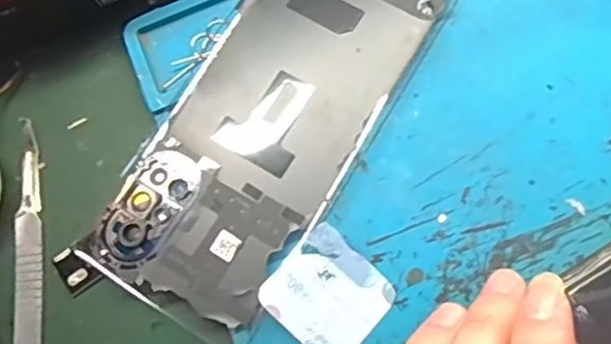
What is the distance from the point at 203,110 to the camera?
22.9 centimetres

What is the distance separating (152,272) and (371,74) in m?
0.103

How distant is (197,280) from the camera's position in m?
0.214

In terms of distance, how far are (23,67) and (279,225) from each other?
0.120 m

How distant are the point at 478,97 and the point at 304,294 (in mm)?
94

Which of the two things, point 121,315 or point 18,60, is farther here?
point 18,60

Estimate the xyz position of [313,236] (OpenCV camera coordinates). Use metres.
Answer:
(0.003, 0.021, 0.211)

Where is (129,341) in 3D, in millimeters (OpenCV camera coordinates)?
(-58, 56, 217)

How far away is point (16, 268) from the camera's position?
0.739 ft

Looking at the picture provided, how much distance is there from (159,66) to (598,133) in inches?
6.48

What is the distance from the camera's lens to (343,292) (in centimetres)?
20.9

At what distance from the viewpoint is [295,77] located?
22.9cm

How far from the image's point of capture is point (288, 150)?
22.2 centimetres

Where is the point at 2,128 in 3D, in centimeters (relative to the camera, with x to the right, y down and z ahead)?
(-11.1, -1.6, 23.9)

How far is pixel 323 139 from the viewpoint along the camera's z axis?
222 millimetres

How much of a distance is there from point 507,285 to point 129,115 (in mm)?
149

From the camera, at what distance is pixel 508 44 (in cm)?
22.6

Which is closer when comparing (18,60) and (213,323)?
(213,323)

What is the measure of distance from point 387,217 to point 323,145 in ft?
0.111

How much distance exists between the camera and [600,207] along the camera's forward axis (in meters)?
0.208

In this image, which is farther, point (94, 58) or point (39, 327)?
point (94, 58)
